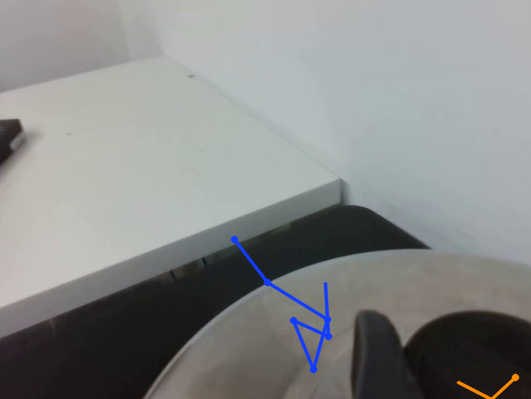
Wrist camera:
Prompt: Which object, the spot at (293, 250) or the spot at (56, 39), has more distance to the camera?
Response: spot at (56, 39)

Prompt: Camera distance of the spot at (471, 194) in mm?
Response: 406

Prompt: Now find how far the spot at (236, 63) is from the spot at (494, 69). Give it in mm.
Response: 417

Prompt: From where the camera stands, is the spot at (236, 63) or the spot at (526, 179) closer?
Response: spot at (526, 179)

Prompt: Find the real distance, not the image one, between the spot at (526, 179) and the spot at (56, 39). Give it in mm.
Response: 974

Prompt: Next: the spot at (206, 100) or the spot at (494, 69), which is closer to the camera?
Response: spot at (494, 69)

